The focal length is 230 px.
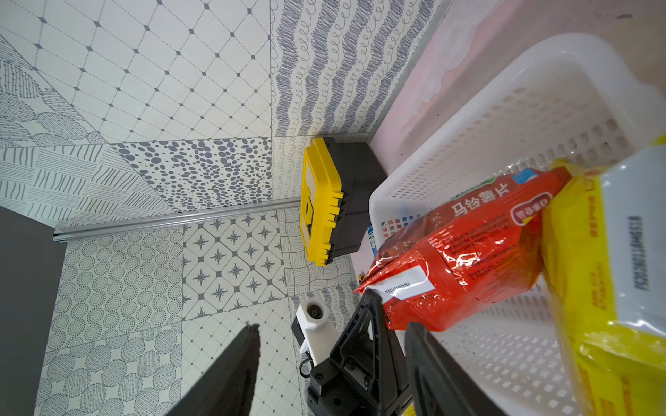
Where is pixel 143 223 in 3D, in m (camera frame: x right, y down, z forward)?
(-0.650, 0.066, 0.810)

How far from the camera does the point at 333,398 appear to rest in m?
0.20

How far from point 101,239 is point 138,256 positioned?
5.26 inches

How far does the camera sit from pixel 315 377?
21.4cm

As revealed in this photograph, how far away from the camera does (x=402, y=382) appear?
0.20 meters

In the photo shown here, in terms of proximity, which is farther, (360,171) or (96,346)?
(96,346)

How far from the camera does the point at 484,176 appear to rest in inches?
12.78

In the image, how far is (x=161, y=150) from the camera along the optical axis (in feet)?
1.79

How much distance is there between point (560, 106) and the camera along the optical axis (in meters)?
0.21

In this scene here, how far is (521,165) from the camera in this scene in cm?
27.8

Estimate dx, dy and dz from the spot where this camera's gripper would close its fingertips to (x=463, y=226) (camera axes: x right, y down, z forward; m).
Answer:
(0.088, -0.036, 0.059)

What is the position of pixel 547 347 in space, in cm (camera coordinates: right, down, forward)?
(24.7, 15.3, 26.4)

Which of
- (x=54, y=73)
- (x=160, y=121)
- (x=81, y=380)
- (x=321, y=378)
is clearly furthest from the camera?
(x=81, y=380)

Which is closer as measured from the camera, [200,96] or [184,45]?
[184,45]

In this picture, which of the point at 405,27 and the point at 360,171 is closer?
the point at 405,27

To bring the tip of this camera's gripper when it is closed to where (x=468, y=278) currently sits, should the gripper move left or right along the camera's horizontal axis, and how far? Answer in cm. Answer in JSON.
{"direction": "right", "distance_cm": 9.0}

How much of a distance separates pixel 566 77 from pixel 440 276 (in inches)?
6.62

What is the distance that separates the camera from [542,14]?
24.4 centimetres

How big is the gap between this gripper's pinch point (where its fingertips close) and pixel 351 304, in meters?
0.85

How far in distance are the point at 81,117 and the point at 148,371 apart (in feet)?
2.18

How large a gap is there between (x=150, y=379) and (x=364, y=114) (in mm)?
922

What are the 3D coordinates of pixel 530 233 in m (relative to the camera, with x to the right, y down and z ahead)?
(0.122, 0.017, 0.141)

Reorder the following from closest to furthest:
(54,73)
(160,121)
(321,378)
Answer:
(321,378), (54,73), (160,121)

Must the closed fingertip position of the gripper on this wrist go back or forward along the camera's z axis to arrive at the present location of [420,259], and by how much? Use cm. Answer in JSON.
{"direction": "forward", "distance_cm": 7.5}

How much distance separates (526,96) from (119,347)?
3.440ft

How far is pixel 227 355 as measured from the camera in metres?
0.08

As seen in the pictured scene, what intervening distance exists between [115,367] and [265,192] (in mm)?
638
